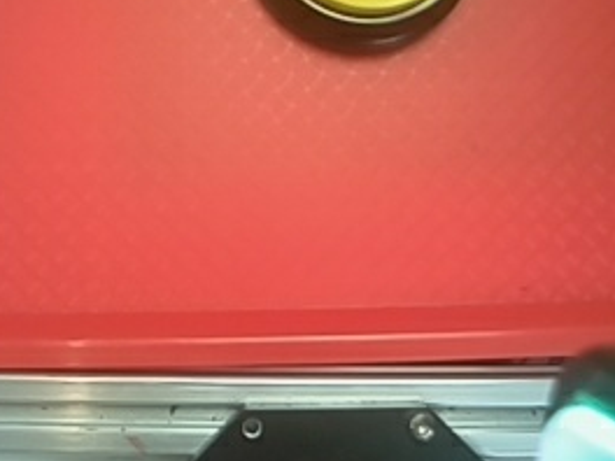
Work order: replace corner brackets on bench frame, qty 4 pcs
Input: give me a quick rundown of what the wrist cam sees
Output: A red textured surface with a raised front lip fills most of the view, with part of a round yellow and dark object at the top edge. Below it runs a silver metal rail with a black plate that has two fasteners. A blurry dark shape with a pale green end pokes in at the lower right.
Input: how far away is the red tray seen at (x=259, y=259) from the camera in this shot
In centimeters, please. Tell me briefly.
Output: Approximately 28.8cm.
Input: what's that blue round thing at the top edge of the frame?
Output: The round thing at the top edge is yellow with a dark outer rim, not blue, and too cut off to identify.
Input: I want to know how far pixel (x=376, y=89) is from the camera. In centimeters, please. Answer in a sentence.
Output: The camera is 29.0cm from pixel (x=376, y=89).
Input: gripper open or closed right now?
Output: Can't tell, since only a blurry dark shape with a pale green end shows at the lower right and no pair of jaws is visible.
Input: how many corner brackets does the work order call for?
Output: The work order calls for 4 pcs.
